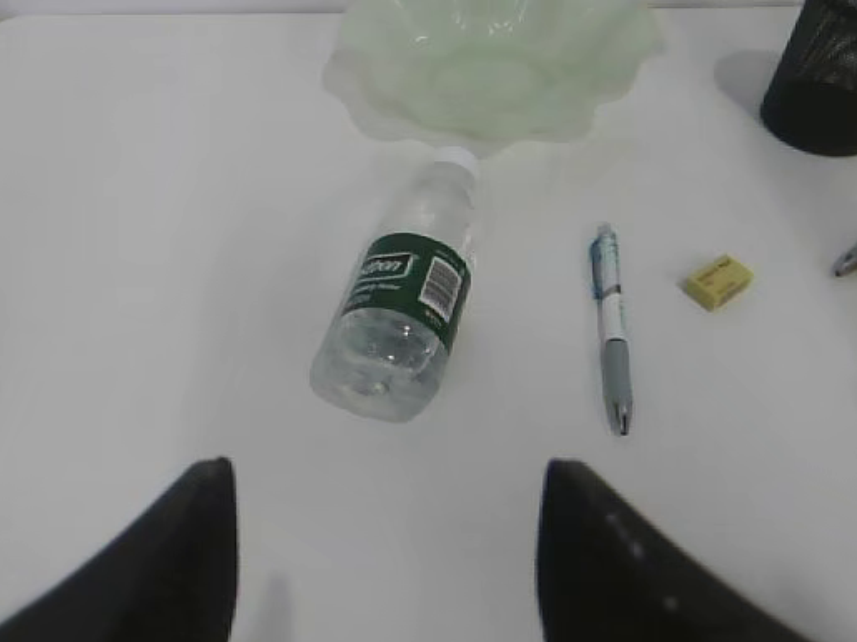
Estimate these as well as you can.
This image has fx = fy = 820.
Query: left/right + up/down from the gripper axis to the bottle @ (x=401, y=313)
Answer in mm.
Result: Move 12 mm to the right and 69 mm down.
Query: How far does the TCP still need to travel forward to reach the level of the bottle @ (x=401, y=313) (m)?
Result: Roughly 0.249 m.
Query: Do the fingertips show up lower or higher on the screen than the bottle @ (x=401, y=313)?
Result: The fingertips are lower in the picture.
